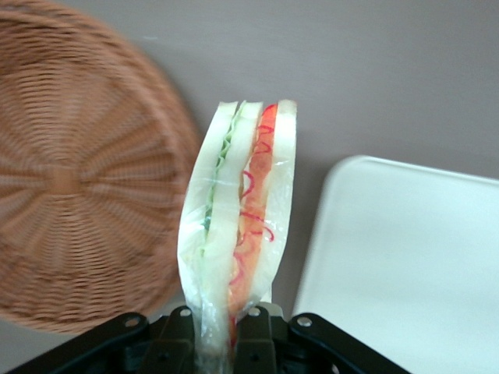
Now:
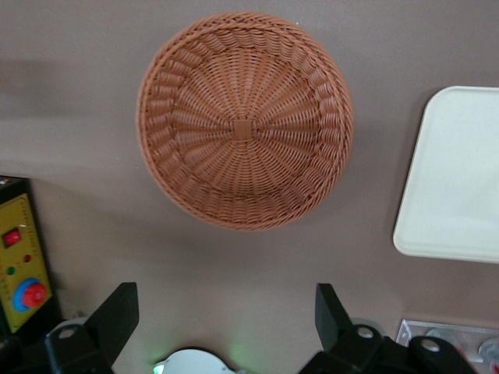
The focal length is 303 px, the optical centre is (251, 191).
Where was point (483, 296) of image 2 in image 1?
out of view
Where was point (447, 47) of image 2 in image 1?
[359, 101]
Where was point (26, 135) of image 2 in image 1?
out of view
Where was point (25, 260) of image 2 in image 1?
out of view
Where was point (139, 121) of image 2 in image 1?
out of view
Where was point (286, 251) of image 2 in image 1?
hidden
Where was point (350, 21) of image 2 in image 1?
[225, 45]
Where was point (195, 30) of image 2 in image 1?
out of view
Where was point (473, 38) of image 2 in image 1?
[393, 95]
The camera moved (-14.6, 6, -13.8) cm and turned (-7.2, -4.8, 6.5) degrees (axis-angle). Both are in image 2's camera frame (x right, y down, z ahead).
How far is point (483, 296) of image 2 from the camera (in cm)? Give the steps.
Same point in image 1: out of view, so can't triangulate
Depth ~ 52.4 cm
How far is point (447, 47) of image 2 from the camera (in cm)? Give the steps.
Same point in image 1: (359, 101)
Lens distortion: small
With the camera's turn undone = (359, 101) rotated by (7.2, 4.8, -6.5) degrees = (381, 39)
Shift in x = 381 - 447 = -66 px
Pixels from centre = 381 - 251 = 130 px
Depth = (focal length * move right - pixels from centre * move ahead) / shift = (303 * (-14.6) - 130 * (-13.8)) / (-66) = (-4423.8 - (-1794)) / (-66) = -2629.8 / (-66) = 39.8 cm
